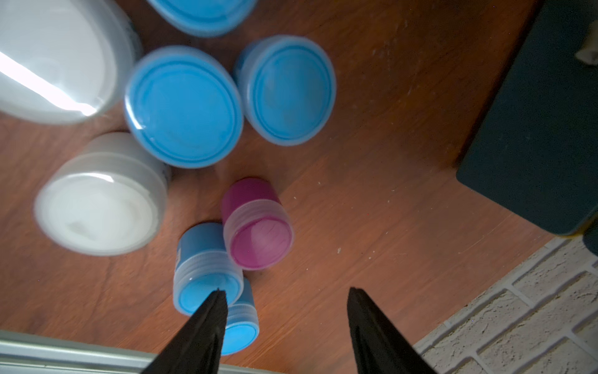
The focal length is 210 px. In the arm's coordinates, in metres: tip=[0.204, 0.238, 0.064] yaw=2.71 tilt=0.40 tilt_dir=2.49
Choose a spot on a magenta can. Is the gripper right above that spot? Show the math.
Magenta can: pixel (258, 232)
Spot straight below the gripper: (277, 266)
Offset right in the image ~ -0.009 m
Offset up in the image ~ 0.024 m
Image right, in the arm's axes = (cos(yaw), sin(yaw)) = (cos(2.71), sin(2.71)) = (-0.908, 0.418)
Image up, in the arm's axes = (-sin(yaw), cos(yaw)) = (-0.418, -0.908)
Move = offset right * image right + offset up * image up = -0.009 * (-0.908, 0.418) + 0.024 * (-0.418, -0.908) = (-0.002, -0.026) m
New position = tip + move = (0.204, 0.238) + (-0.002, -0.026) = (0.202, 0.212) m
Distance to move = sqrt((-0.002)**2 + (-0.026)**2) = 0.026 m
Lined up (within 0.02 m)? 0.026 >= 0.02, so no
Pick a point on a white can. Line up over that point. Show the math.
White can: pixel (96, 200)
Spot straight below the gripper: (277, 266)
Offset right in the image ~ -0.060 m
Offset up in the image ~ 0.053 m
Image right, in the arm's axes = (cos(yaw), sin(yaw)) = (cos(2.71), sin(2.71)) = (-0.908, 0.418)
Image up, in the arm's axes = (-sin(yaw), cos(yaw)) = (-0.418, -0.908)
Move = offset right * image right + offset up * image up = -0.060 * (-0.908, 0.418) + 0.053 * (-0.418, -0.908) = (0.032, -0.073) m
New position = tip + move = (0.204, 0.238) + (0.032, -0.073) = (0.236, 0.165) m
Distance to move = sqrt(0.032**2 + (-0.073)**2) = 0.080 m
Lined up before the move (within 0.02 m)? 0.080 >= 0.02, so no
